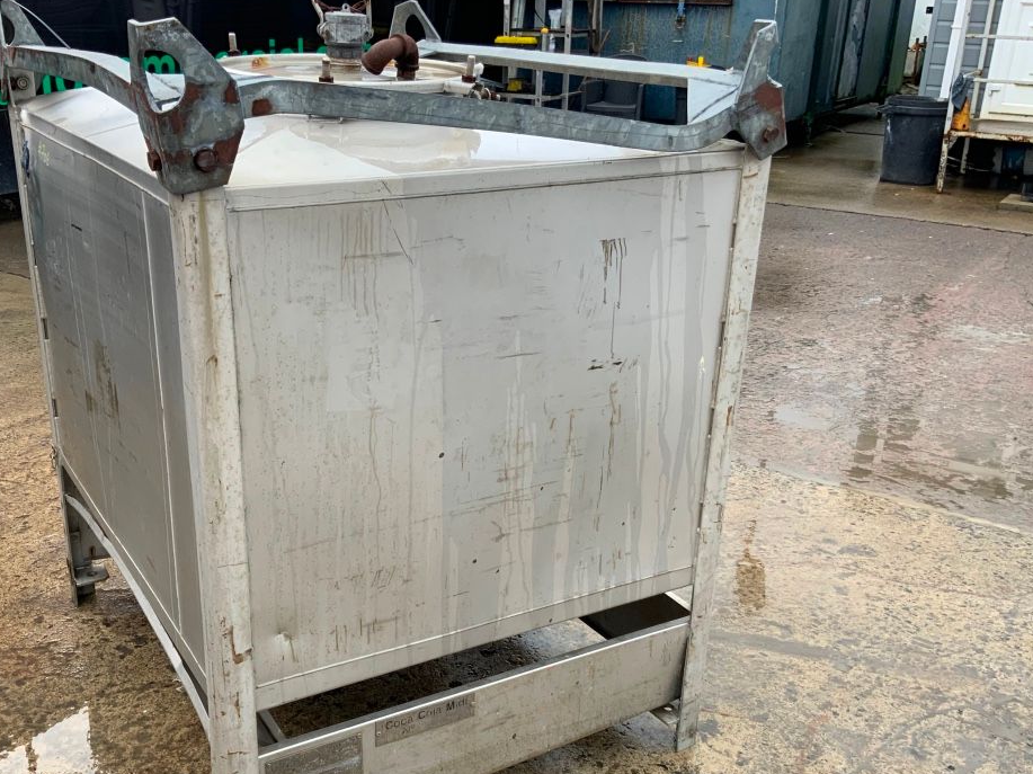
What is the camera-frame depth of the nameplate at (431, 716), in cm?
196.3
